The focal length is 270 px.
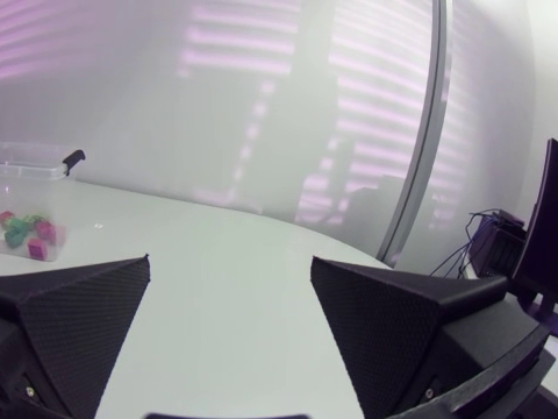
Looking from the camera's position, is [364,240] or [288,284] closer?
[288,284]

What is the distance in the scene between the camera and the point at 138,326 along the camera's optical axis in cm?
30.1

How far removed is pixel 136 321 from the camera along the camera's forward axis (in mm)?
308

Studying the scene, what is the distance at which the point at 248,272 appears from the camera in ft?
1.691

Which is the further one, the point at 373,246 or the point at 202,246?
the point at 373,246

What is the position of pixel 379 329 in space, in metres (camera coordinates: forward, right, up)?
(0.063, 0.028, -0.032)

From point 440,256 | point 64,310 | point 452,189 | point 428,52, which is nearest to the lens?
point 64,310

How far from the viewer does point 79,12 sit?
486 mm

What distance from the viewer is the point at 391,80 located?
0.797m

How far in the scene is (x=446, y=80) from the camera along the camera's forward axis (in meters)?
0.564

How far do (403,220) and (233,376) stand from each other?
61.0 centimetres

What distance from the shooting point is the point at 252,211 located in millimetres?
858

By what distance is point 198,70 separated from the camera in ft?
2.188

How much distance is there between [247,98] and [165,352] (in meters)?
0.683

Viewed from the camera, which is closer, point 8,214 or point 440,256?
point 8,214

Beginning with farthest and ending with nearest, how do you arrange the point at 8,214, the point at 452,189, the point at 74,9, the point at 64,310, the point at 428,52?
the point at 452,189 → the point at 428,52 → the point at 74,9 → the point at 8,214 → the point at 64,310

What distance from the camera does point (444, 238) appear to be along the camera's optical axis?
111.5 cm

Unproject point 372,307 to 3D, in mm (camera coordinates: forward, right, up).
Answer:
(67, 27, -27)

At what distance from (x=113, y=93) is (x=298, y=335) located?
0.799 metres

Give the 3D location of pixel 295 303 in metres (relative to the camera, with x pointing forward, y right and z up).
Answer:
(0.464, 0.035, -0.171)

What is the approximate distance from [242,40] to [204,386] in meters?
0.819

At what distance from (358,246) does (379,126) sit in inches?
17.81

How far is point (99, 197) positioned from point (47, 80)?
47.4 cm
